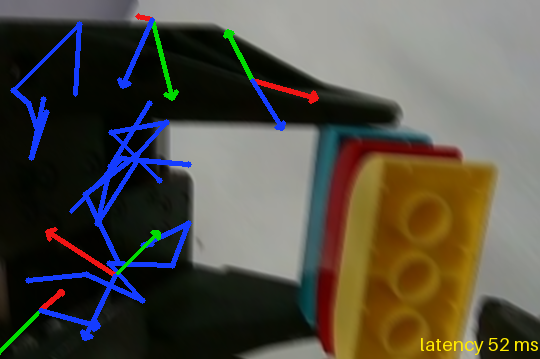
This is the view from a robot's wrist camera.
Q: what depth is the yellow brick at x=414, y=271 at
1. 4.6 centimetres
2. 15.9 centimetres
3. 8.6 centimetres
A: 2
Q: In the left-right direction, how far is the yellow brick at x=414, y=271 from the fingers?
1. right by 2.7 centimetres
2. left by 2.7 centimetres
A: 1
